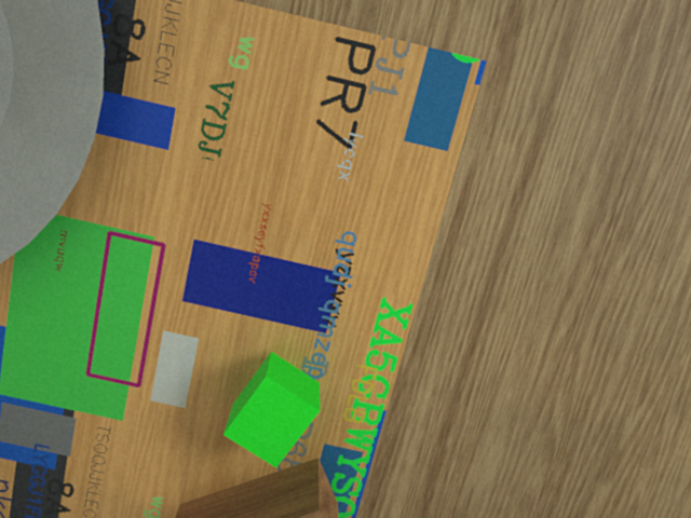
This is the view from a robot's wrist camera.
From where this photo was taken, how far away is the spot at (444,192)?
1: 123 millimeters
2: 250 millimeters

2

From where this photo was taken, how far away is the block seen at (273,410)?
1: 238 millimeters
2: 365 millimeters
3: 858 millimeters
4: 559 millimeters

1

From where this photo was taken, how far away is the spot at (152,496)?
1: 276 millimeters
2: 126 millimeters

1

